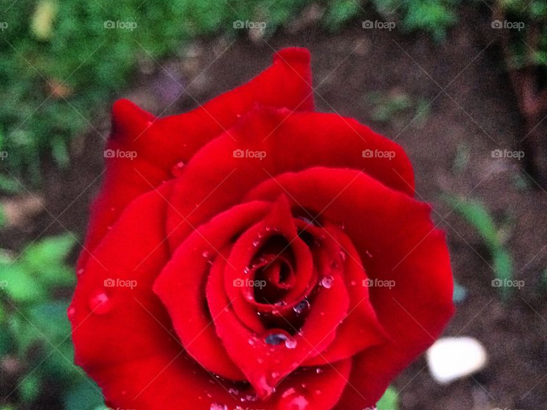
I'd like the distance from the camera to the small white object on ground located at (455,358). (Unit: centimeters) Answer: About 38.7cm.
Figure out whether pixel (28,407) or the red petal with water drops located at (212,409) is nearer the camera. Answer: The red petal with water drops located at (212,409).
Give me the depth of pixel (474,355). (Unit: centimeters) Answer: About 38.9cm.
Kindly provide the distance between the small white object on ground located at (455,358) and the red petal with water drops located at (212,409). (Unit: centimeters) Answer: About 21.4cm.
How far does pixel (28,407) sit from pixel (164,51) (centimeters)? Answer: About 17.4cm.
